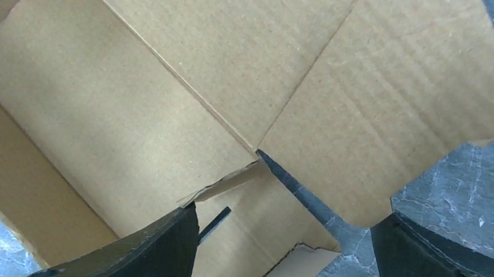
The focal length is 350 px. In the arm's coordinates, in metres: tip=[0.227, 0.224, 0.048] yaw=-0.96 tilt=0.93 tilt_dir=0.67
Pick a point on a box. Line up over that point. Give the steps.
Box: pixel (136, 79)
Going straight down, the gripper lands at: (289, 204)
Gap right in the picture ~ -0.084 m
Gap up in the picture ~ 0.068 m
Picture right, in the arm's axes = (cos(yaw), sin(yaw)) = (cos(-0.96), sin(-0.96)) = (0.574, -0.819)
Picture up, in the arm's axes = (-sin(yaw), cos(yaw)) = (0.819, 0.574)
Move = gap right * picture right + gap up * picture up = -0.084 * (0.574, -0.819) + 0.068 * (0.819, 0.574) = (0.007, 0.108) m
New position = tip + move = (0.227, 0.224) + (0.007, 0.108) = (0.234, 0.332) m
Length of the move = sqrt(0.007**2 + 0.108**2) = 0.108 m
Lined up already (within 0.02 m)? 0.108 >= 0.02, so no
